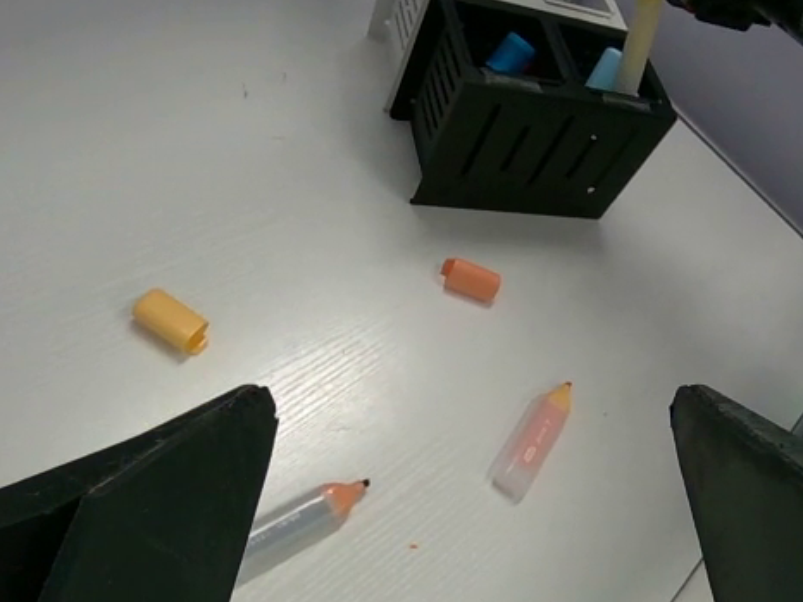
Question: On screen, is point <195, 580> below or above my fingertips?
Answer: below

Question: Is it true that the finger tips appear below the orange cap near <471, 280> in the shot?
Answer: yes

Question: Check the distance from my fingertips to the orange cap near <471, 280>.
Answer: 36.7 cm

